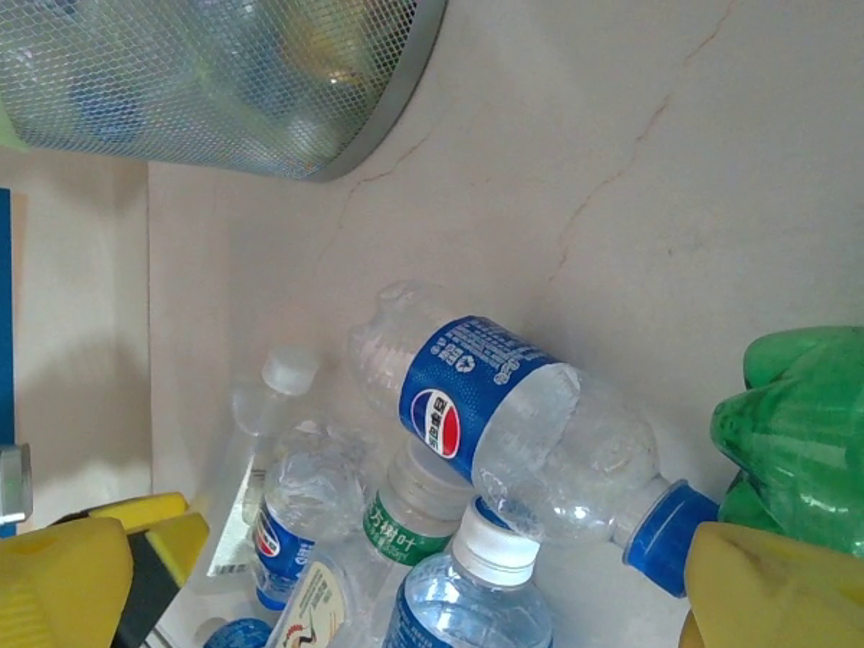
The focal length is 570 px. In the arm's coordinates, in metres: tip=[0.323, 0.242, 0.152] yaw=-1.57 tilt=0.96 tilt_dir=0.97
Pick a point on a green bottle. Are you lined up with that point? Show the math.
Green bottle: pixel (792, 431)
Where the gripper would land if lowered straight down: (729, 454)
Offset right in the picture ≈ 0.032 m
Offset up in the picture ≈ 0.015 m
Picture right, in the arm's axes = (cos(yaw), sin(yaw)) = (cos(-1.57), sin(-1.57)) = (0.001, -1.000)
Picture up, in the arm's axes = (-sin(yaw), cos(yaw)) = (1.000, 0.001)
Move = offset right * picture right + offset up * picture up = 0.032 * (0.001, -1.000) + 0.015 * (1.000, 0.001) = (0.015, -0.032) m
Target = tip + move = (0.323, 0.242) + (0.015, -0.032) = (0.338, 0.210) m
Length of the move = sqrt(0.015^2 + (-0.032)^2) = 0.035 m
Lined up (within 0.02 m)? 0.035 >= 0.02, so no
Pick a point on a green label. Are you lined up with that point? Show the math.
Green label: pixel (398, 543)
Where the gripper would land if lowered straight down: (729, 454)
Offset right in the picture ≈ -0.117 m
Offset up in the picture ≈ -0.049 m
Picture right, in the arm's axes = (cos(yaw), sin(yaw)) = (cos(-1.57), sin(-1.57)) = (0.001, -1.000)
Picture up, in the arm's axes = (-sin(yaw), cos(yaw)) = (1.000, 0.001)
Move = offset right * picture right + offset up * picture up = -0.117 * (0.001, -1.000) + (-0.049) * (1.000, 0.001) = (-0.049, 0.117) m
Target = tip + move = (0.323, 0.242) + (-0.049, 0.117) = (0.274, 0.359) m
Length of the move = sqrt((-0.049)^2 + 0.117^2) = 0.127 m
Lined up (within 0.02 m)? 0.127 >= 0.02, so no
